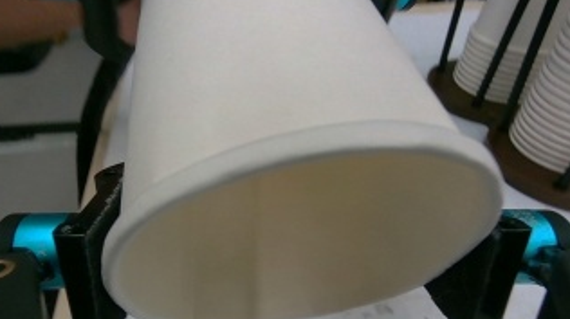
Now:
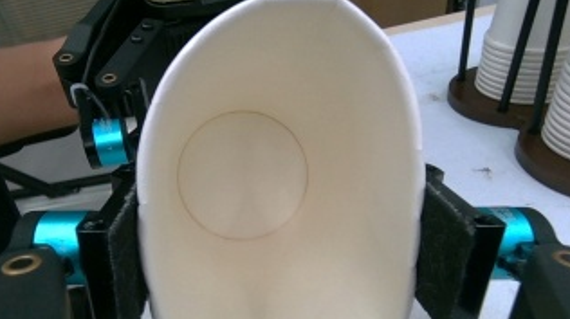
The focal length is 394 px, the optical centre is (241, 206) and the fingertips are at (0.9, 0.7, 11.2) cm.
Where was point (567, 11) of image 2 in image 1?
[554, 14]
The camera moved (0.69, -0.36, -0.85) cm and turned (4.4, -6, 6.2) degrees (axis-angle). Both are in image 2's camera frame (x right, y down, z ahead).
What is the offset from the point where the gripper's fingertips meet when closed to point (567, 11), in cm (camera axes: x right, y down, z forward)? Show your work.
In image 1: (554, 14)
Lens distortion: small
Corrected for the turn = (554, 14) rotated by (-4.4, 6, -6.2) degrees = (590, -1)
Shift in x = 590 - 567 = 23 px
Pixels from centre = 590 - 241 = 349 px
Depth = (focal length * move right - pixels from centre * move ahead) / shift = (394 * 0.69 - 349 * (-0.85)) / 23 = (271.86 - (-296.65)) / 23 = 568.51 / 23 = 24.7 cm
Right of the camera ~ 20.6 cm
Down from the camera ~ -12.4 cm
From the fingertips = (right, down, depth) - fingertips = (20.6, -12.4, 24.7) - (0.9, 0.7, 11.2) = (19.7, -13.1, 13.5) cm
Between the fingers? no
